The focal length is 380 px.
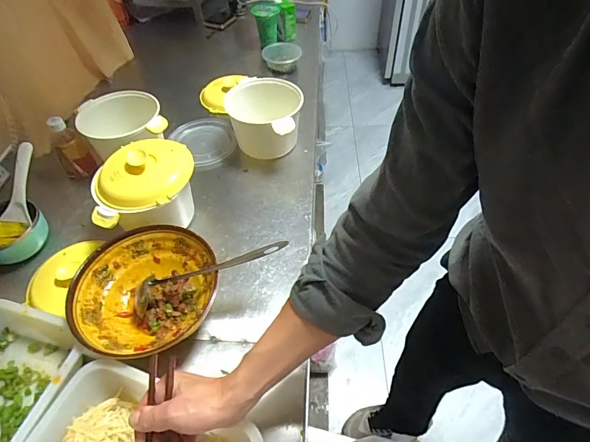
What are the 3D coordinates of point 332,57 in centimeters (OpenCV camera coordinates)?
(23.9, -104.2, 245.4)

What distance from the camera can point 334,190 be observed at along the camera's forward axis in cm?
185.7

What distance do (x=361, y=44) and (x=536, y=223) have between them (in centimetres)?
245.6

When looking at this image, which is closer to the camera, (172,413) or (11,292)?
(172,413)

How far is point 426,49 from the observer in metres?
0.289

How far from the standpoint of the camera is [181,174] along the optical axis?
69.5cm

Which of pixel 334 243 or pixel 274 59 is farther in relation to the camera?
pixel 274 59

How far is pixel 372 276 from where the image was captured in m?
0.401

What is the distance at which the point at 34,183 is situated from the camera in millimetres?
895

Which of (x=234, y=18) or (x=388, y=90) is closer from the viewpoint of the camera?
(x=234, y=18)

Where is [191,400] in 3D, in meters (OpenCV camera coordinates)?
(-0.113, 0.196, 0.420)

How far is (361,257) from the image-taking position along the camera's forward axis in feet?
1.309

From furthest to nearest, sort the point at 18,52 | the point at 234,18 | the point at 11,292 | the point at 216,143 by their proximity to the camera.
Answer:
the point at 234,18 → the point at 18,52 → the point at 216,143 → the point at 11,292

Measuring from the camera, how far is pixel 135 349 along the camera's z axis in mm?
569

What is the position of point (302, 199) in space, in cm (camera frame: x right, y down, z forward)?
(1.7, -4.5, 81.3)

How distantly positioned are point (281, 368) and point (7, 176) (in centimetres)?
86.7

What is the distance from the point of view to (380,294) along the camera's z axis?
0.415 metres

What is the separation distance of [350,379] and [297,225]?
2.419ft

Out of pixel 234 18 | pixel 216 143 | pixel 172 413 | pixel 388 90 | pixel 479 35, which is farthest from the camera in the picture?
pixel 388 90

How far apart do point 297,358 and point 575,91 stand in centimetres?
34.8

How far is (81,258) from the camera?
0.686 m

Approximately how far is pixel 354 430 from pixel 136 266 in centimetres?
87.0

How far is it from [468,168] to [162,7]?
1537 millimetres
